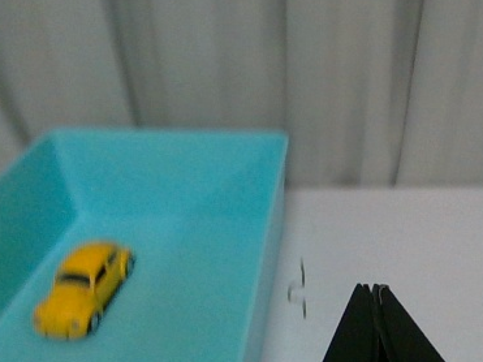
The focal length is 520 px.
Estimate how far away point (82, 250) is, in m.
0.443
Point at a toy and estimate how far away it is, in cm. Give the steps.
Pixel: (94, 271)
Edges: (55, 336), (111, 242)
Size in the image = √((111 − 55)² + (336 − 242)²) = 109 px
Actual size ≈ 8.7 cm
Depth = focal length × actual size ÷ size in the image = 520 × 8.7 ÷ 109 = 41.5 cm
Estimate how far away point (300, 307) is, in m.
0.457
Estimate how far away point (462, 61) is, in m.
0.526
